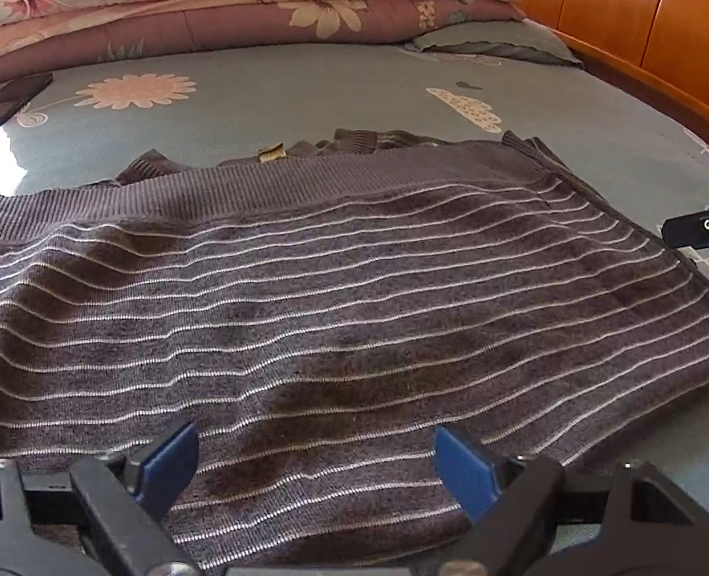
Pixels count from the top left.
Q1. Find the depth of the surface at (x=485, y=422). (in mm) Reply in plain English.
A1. Estimated at 224 millimetres.

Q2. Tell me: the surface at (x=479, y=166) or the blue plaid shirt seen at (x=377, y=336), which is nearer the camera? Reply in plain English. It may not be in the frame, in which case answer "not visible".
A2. not visible

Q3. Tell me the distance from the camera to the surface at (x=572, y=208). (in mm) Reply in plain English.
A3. It's roughly 375 millimetres from the lens.

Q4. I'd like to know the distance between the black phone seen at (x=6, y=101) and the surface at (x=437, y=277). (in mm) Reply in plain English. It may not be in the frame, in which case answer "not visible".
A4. 582 millimetres

